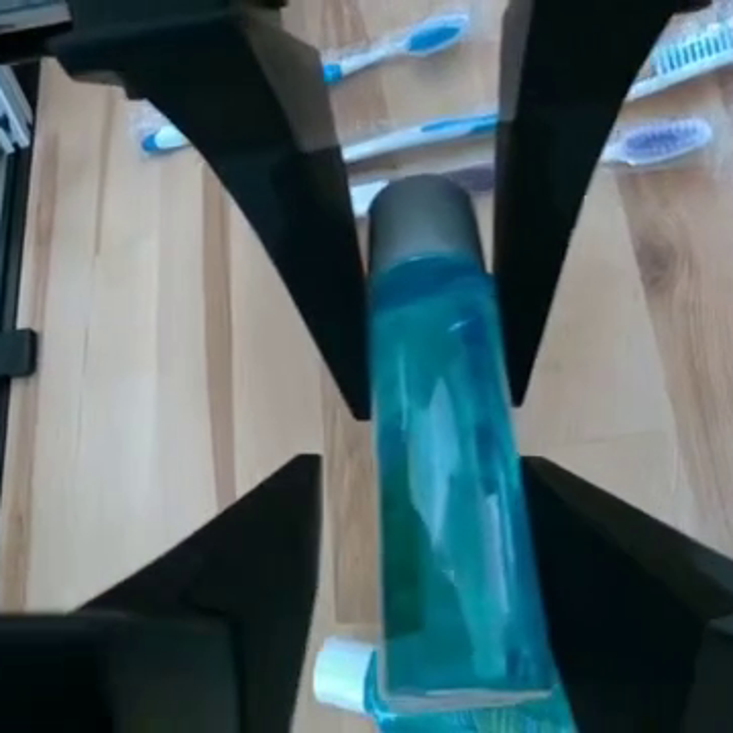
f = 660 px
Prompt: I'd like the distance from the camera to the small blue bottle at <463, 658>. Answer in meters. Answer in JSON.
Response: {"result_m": 0.083}

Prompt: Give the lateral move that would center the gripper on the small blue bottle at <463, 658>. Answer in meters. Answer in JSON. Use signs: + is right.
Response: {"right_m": 0.003}

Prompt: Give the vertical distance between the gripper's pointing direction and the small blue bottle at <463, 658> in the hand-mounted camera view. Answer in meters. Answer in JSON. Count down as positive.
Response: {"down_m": 0.007}

